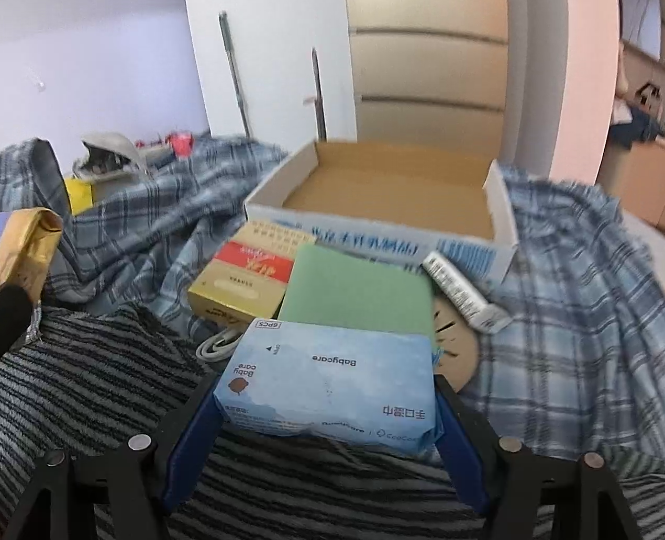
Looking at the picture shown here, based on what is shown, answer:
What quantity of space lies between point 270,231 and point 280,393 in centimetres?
15.8

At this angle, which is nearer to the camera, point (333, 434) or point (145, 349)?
point (333, 434)

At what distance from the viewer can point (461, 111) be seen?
0.93 meters

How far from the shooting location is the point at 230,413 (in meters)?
0.10

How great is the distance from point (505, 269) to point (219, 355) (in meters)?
0.23

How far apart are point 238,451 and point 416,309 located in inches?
5.38

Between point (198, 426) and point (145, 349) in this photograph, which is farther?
point (145, 349)

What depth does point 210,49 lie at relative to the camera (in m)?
1.36

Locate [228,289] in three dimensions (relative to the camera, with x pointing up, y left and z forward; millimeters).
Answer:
(-11, 62, 185)

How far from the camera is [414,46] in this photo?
83.1cm

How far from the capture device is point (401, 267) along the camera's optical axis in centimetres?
27.7

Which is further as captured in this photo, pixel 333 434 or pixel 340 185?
pixel 340 185

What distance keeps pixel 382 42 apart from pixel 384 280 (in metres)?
0.99

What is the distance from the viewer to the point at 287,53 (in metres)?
1.35

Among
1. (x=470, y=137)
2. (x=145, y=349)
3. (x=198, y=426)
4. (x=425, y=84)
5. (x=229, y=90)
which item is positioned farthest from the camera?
(x=229, y=90)

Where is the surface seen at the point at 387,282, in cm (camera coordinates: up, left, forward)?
(-0.8, -3.7, 21.3)

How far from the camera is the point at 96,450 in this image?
4.47 inches

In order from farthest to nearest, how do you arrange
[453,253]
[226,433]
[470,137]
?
[470,137] > [453,253] > [226,433]

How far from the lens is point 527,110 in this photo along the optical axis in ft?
3.91

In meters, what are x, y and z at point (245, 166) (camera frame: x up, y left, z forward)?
(0.153, 0.124, 0.441)

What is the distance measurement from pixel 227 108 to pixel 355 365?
1.87 m

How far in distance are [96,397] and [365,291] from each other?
0.18 metres

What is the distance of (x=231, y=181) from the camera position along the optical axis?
0.39 meters
